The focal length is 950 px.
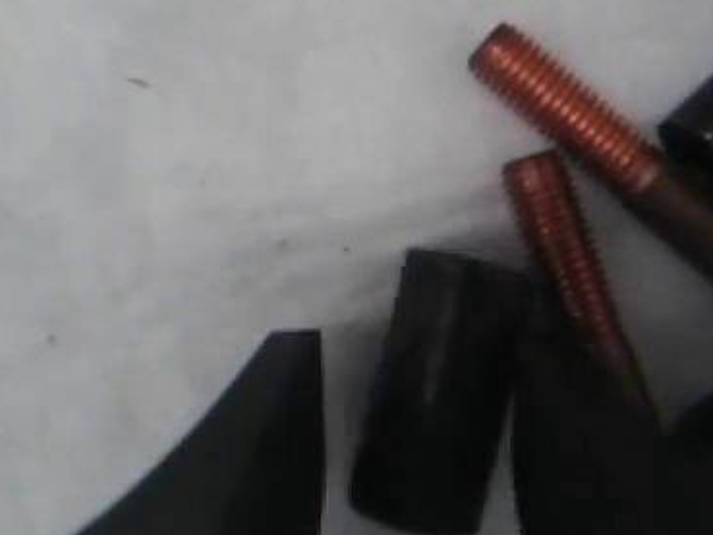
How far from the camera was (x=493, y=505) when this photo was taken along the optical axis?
0.448 feet

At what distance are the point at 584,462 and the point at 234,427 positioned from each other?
3.3 centimetres

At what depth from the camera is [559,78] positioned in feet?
0.408

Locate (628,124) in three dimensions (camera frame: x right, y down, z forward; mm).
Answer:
(37, -19, 127)

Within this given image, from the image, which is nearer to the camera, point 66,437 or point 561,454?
point 561,454

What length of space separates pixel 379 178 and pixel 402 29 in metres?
0.021

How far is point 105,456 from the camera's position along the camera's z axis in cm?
13.3

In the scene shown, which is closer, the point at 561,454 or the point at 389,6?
the point at 561,454

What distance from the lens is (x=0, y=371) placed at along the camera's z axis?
0.131 meters

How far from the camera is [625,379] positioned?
0.421ft

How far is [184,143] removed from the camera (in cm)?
13.0

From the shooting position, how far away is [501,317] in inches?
4.69

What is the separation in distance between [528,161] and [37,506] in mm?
79

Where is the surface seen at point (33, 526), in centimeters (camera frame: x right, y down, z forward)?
(-4.2, 3.3, 13.3)

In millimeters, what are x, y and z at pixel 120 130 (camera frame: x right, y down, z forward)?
(-32, -19, 130)

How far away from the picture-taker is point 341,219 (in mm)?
132

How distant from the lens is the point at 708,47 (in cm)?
13.3

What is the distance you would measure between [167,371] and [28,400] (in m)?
0.018
